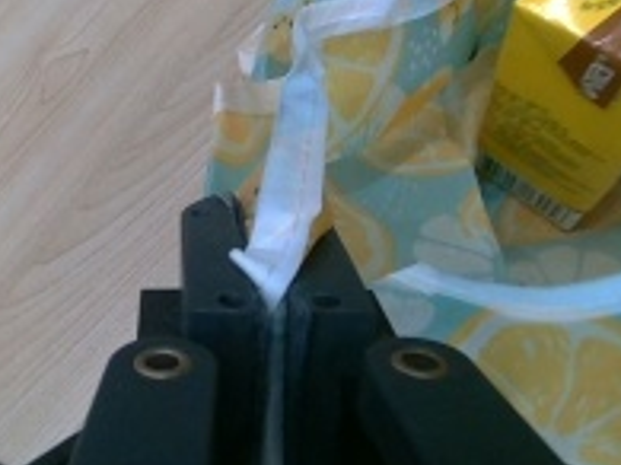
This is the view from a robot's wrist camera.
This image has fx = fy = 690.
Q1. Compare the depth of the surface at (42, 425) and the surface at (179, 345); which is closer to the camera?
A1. the surface at (179, 345)

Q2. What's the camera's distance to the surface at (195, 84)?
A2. 28.2 cm

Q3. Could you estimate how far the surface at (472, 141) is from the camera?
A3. 23.0 cm

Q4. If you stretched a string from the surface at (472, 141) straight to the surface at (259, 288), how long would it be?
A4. 15.6 cm

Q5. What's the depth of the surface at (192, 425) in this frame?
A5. 6.3 cm

